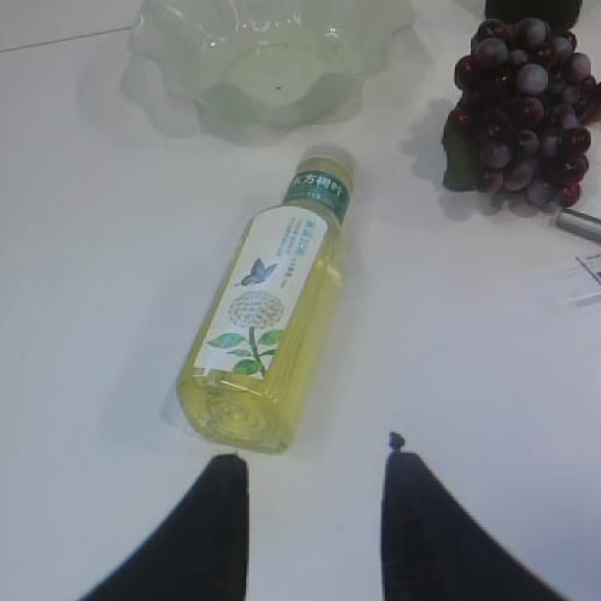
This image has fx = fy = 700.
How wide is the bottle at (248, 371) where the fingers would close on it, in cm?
6.5 centimetres
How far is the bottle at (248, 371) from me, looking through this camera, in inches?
13.6 inches
